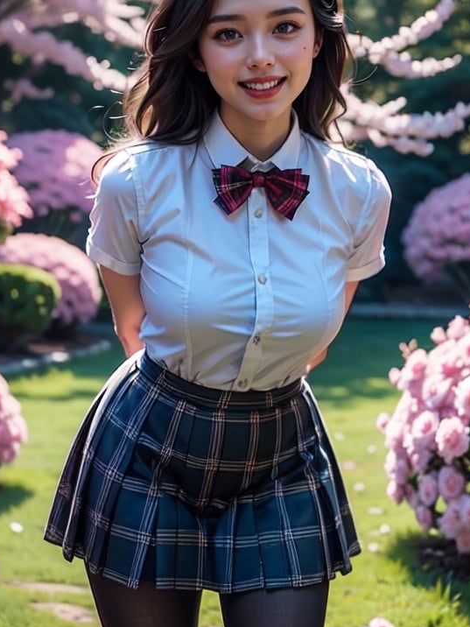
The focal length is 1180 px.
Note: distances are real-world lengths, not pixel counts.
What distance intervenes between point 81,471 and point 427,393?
7.79 ft

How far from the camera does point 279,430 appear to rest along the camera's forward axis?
2230 millimetres

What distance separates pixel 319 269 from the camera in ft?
7.27

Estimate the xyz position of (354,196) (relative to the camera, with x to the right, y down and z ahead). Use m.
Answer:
(0.24, -0.23, 2.33)

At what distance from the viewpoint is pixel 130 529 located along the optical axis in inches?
85.6

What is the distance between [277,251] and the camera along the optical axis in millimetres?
2191

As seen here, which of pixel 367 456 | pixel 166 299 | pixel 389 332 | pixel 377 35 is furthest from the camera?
pixel 377 35

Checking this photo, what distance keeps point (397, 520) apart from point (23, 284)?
16.2 ft

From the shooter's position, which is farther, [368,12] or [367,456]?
[368,12]

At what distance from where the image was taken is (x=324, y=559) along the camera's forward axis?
86.5 inches

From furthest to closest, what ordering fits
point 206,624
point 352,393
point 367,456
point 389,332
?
point 389,332 > point 352,393 > point 367,456 > point 206,624

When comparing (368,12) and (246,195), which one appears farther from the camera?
(368,12)

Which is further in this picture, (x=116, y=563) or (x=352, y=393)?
(x=352, y=393)

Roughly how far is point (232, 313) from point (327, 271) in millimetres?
231

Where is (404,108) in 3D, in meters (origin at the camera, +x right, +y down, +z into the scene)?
(2.18, -2.63, 15.12)

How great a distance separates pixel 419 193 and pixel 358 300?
1.69m

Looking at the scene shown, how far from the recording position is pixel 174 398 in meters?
2.21

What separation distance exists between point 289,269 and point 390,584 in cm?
257

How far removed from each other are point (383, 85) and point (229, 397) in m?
14.8

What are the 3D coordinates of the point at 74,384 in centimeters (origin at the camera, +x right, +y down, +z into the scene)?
(-117, 52, 867)

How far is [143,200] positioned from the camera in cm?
220

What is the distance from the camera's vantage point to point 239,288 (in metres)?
2.12

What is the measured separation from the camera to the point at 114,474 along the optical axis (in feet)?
7.25
